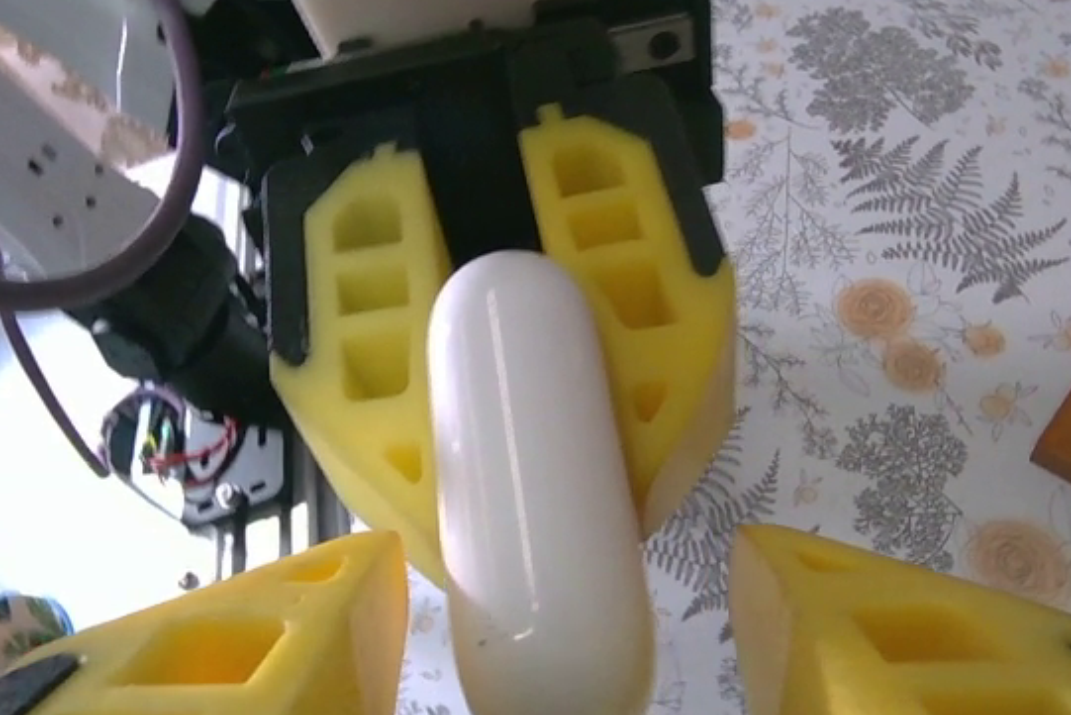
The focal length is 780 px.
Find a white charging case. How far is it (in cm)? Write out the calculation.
Position in the image: (525, 490)
Endpoints: (438, 513), (629, 490)
Size in the image = sqrt((629 - 438)^2 + (513 - 490)^2) = 192 px
True size ≈ 2.2 cm
Distance from the camera = focal length * true size / size in the image = 780 * 2.2 / 192 = 8.9 cm
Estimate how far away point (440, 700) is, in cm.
36.7
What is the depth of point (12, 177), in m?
0.353
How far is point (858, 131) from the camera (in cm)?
51.8
